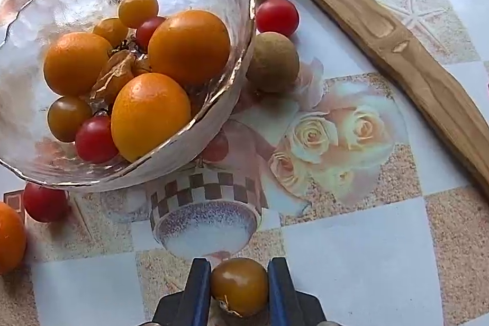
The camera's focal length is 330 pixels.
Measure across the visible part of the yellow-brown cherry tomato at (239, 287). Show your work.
Real size ≈ 2.2 cm
Edge pixels: (239, 257), (239, 317)
Apparent size = 317 − 257 = 60 px
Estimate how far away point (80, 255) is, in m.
0.144
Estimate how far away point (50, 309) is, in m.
0.141
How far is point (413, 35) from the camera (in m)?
0.133
